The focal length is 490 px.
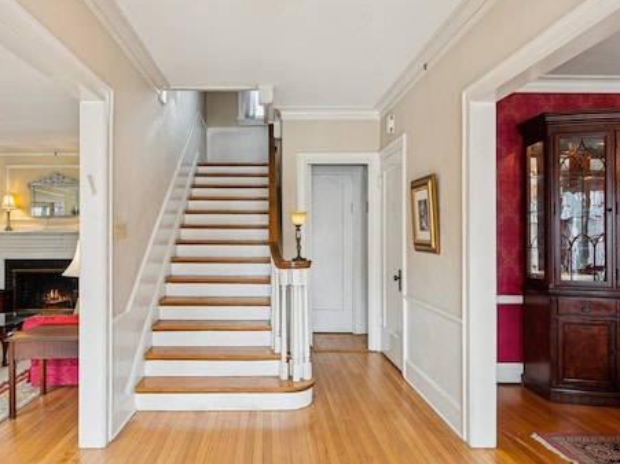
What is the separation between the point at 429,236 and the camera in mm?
3752

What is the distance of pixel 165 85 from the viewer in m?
4.36

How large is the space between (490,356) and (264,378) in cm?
166

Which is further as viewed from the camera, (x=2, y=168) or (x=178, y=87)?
(x=2, y=168)

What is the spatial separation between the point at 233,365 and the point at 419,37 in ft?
9.06

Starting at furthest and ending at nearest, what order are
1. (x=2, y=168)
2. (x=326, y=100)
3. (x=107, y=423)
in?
(x=2, y=168) → (x=326, y=100) → (x=107, y=423)

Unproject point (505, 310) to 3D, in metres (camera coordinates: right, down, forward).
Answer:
(1.71, 0.70, 4.43)

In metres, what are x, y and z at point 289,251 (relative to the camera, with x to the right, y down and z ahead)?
(-0.23, 0.22, 5.32)

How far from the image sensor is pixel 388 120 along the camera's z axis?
499 cm

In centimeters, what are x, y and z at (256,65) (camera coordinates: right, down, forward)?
(-43, -133, 389)

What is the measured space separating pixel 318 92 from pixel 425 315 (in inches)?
89.9

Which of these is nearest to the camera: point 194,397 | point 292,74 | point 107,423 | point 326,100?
point 107,423

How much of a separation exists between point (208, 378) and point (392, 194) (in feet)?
8.36

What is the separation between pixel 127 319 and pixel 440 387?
7.45ft

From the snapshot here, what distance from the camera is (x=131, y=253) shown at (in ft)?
11.4

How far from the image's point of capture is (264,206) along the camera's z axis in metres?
5.89

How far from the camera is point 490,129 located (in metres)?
3.02

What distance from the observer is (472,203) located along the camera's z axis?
119 inches

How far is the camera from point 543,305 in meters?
4.05

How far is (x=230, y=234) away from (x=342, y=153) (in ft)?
5.05

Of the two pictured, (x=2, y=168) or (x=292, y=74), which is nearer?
(x=292, y=74)

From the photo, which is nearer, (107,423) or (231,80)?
(107,423)

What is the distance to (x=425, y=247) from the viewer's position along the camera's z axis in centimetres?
386
